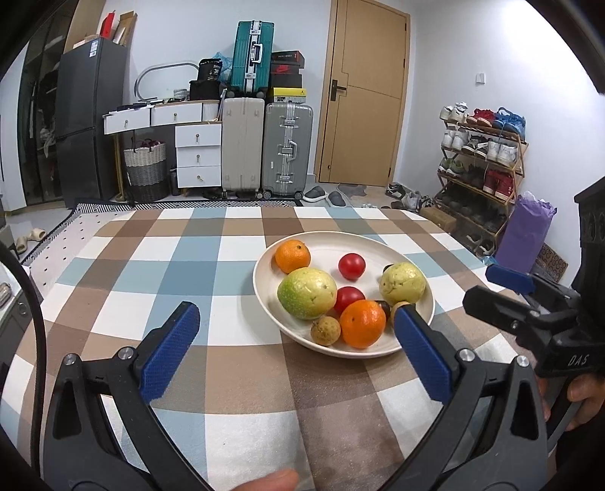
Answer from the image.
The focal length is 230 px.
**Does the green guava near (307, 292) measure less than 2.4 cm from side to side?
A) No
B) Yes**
A) No

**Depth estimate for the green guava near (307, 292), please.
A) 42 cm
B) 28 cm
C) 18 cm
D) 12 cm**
C) 18 cm

